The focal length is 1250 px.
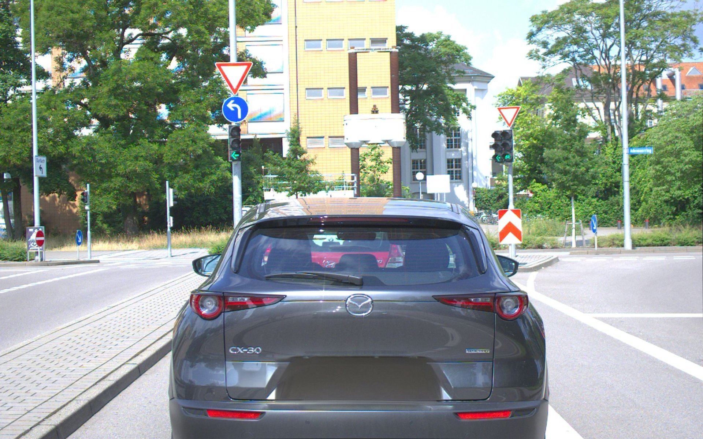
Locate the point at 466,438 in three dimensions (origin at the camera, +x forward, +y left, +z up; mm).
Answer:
(5345, -499, -946)

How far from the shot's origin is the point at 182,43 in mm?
77282

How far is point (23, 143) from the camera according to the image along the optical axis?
62813 millimetres

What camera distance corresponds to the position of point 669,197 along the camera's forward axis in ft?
199

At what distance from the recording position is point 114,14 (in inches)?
2578

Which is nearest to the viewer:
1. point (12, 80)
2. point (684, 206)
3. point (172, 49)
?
point (12, 80)

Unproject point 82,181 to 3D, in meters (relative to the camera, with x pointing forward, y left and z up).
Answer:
(65.60, 13.95, 1.75)

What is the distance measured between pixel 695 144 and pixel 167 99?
33686mm

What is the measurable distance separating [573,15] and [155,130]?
95.2ft

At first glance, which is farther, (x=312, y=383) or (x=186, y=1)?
(x=186, y=1)

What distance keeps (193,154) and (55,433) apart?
59699mm

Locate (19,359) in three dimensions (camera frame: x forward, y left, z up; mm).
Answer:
(11139, 2930, -1279)

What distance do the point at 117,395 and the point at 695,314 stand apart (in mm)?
10229

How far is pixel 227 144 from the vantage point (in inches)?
3059

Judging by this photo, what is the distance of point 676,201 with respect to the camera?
2732 inches

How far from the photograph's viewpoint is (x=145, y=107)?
217 feet

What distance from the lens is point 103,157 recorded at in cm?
6591

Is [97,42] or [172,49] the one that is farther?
[172,49]

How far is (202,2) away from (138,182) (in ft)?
33.6

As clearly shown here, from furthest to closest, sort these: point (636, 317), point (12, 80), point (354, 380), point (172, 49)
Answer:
1. point (172, 49)
2. point (12, 80)
3. point (636, 317)
4. point (354, 380)

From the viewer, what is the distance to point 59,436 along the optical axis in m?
7.65

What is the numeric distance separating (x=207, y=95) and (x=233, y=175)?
14.9 feet

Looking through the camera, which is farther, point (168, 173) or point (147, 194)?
point (147, 194)
